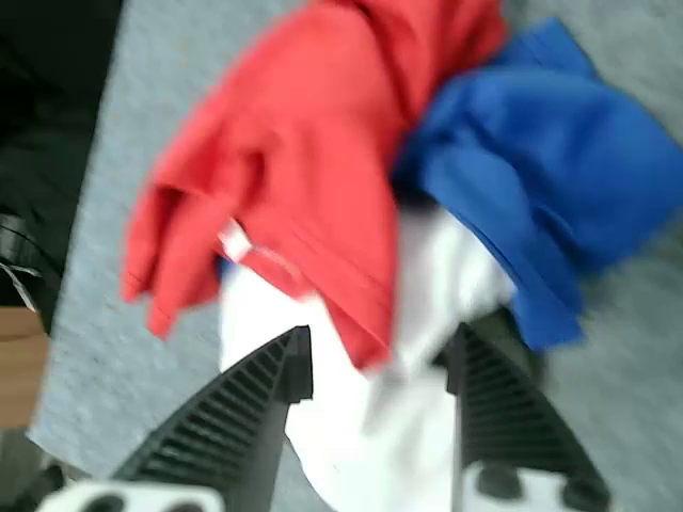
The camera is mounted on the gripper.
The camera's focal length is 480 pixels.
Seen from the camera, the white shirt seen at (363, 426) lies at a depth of 9 inches.
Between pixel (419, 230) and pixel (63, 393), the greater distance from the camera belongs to pixel (63, 393).
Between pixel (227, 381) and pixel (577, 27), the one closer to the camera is pixel (227, 381).
